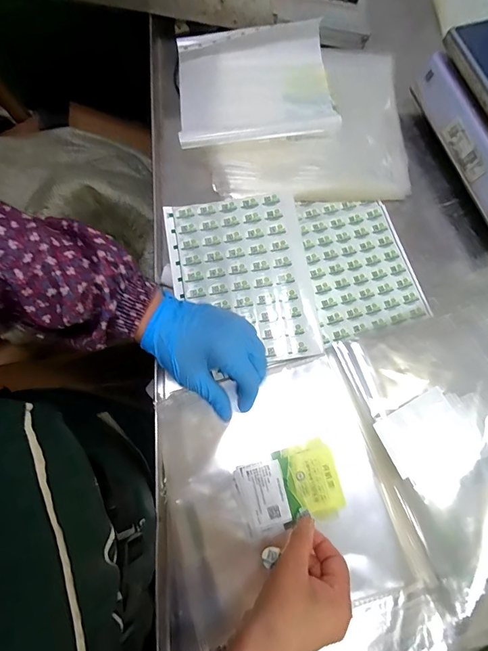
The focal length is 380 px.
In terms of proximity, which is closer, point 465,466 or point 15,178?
point 465,466

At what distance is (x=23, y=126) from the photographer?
79.6 centimetres

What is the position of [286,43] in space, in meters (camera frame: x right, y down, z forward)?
(0.064, -0.421, 0.563)

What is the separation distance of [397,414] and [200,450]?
0.22 m

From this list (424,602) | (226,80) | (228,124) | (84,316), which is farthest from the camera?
(226,80)

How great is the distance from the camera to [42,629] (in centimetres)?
14.7

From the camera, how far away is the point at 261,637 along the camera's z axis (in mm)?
287

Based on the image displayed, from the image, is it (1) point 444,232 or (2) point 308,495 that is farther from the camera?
(1) point 444,232

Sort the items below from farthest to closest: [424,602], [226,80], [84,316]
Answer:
[226,80], [424,602], [84,316]

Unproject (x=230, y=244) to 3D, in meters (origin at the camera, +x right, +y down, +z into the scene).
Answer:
(-0.016, -0.100, 0.466)

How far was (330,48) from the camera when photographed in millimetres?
589

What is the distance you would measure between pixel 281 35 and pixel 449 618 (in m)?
0.77

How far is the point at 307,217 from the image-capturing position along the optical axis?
516 mm

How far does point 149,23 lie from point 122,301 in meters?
0.55

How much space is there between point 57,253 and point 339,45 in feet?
1.85

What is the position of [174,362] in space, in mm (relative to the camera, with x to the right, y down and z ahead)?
(-62, 32, 332)

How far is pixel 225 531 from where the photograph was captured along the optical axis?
0.40 m

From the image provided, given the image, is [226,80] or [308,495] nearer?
[308,495]

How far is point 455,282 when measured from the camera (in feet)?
1.63

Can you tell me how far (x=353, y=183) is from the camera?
53.1 centimetres

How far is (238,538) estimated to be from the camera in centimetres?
39.5

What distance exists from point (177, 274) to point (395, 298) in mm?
280

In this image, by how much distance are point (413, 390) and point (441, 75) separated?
1.415ft
